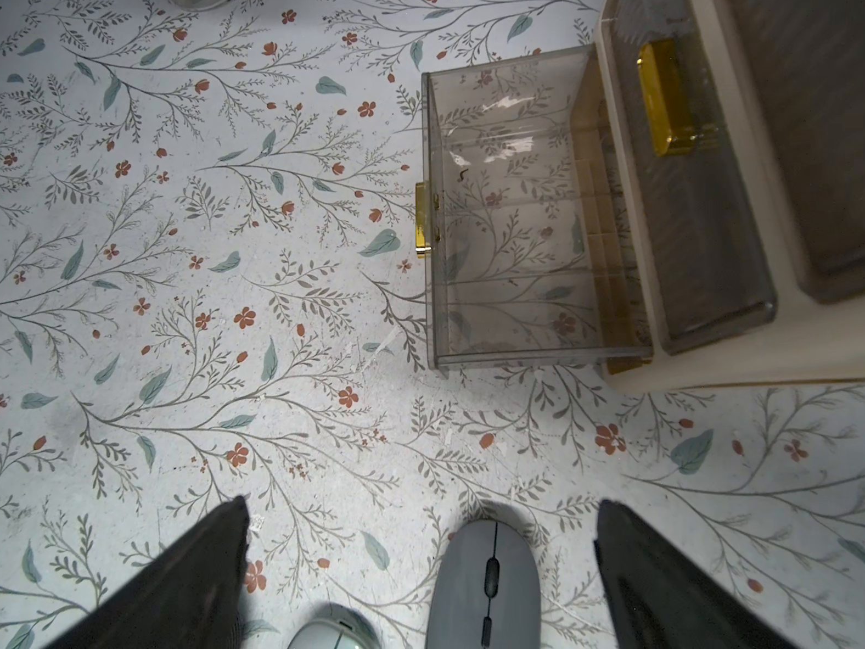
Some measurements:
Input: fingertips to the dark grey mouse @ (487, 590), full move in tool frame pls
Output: right by 33 millimeters, down by 133 millimeters and forward by 58 millimeters
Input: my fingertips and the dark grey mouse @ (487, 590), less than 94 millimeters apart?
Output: no
